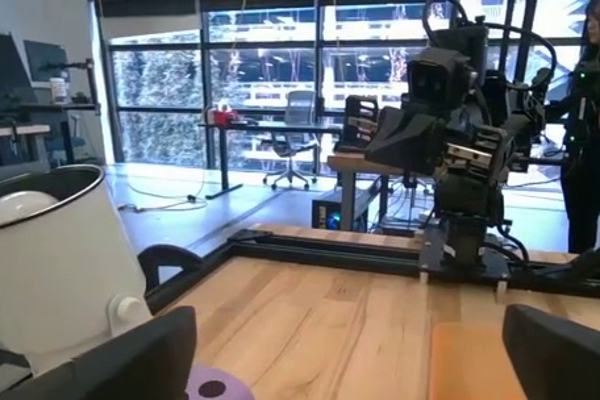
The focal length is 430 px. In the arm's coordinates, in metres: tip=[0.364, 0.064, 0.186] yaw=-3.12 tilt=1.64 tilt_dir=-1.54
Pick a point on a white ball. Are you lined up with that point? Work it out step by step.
White ball: pixel (15, 205)
Going straight down, the gripper lands: below the picture
Offset right in the picture ≈ -0.218 m
Offset up in the picture ≈ 0.182 m
Picture right, in the arm's axes = (cos(yaw), sin(yaw)) = (cos(-3.12), sin(-3.12)) = (-1.000, -0.022)
Picture up, in the arm's axes = (-sin(yaw), cos(yaw)) = (0.022, -1.000)
Move = offset right × picture right + offset up × picture up = -0.218 × (-1.000, -0.022) + 0.182 × (0.022, -1.000) = (0.222, -0.177) m
New position = tip + move = (0.364, 0.064) + (0.222, -0.177) = (0.586, -0.113) m
Length of the move = √(0.222² + (-0.177)²) = 0.284 m
Lined up (within 0.02 m)? 0.284 ≥ 0.02, so no
